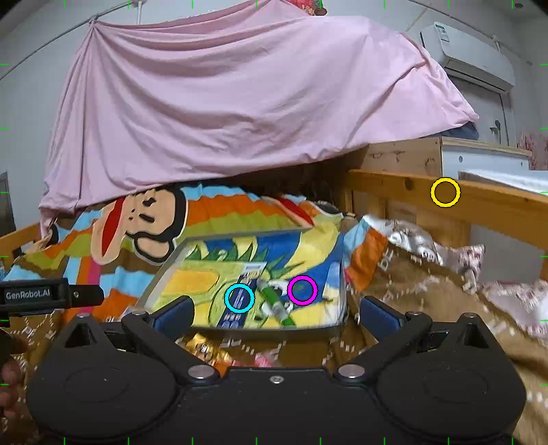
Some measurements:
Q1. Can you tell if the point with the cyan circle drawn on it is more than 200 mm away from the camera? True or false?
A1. true

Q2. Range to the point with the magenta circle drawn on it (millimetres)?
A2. 407 mm

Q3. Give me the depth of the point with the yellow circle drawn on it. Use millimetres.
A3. 322 mm

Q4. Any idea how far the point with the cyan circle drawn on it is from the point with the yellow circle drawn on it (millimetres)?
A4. 368 mm

